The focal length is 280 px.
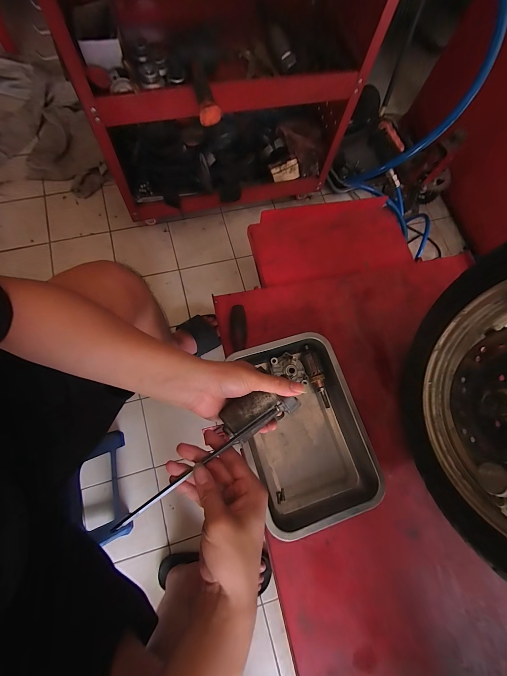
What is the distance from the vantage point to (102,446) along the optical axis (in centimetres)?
66.6

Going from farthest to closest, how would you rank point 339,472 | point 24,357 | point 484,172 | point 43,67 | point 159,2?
point 43,67, point 484,172, point 159,2, point 339,472, point 24,357

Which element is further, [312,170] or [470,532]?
[312,170]

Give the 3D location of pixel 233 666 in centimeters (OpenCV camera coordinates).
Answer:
(-1.7, 27.5, 21.3)

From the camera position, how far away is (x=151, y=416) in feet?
2.688

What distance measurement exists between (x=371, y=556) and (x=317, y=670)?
18.5 centimetres

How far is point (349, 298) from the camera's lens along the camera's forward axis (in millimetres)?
599

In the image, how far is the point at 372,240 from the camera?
66.3 centimetres

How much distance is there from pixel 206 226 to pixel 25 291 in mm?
843

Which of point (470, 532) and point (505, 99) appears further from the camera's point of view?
point (505, 99)

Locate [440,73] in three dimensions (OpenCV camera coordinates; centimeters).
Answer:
(66.0, -92.7, 105.4)

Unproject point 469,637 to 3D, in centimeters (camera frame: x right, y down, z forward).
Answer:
(35.1, 48.8, 42.7)

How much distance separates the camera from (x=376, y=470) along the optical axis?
0.466 meters

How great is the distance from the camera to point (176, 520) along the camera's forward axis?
2.347 feet

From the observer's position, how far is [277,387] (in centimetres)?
31.8

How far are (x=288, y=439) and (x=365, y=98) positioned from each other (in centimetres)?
90.5

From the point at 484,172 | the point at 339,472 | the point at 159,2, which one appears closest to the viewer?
the point at 339,472

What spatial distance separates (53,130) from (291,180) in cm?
91.3

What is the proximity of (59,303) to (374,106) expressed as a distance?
95.1 cm

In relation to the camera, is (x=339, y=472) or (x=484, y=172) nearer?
(x=339, y=472)

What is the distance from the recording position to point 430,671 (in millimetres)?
408

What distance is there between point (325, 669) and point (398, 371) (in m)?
0.513

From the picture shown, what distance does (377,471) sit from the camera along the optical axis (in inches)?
18.27
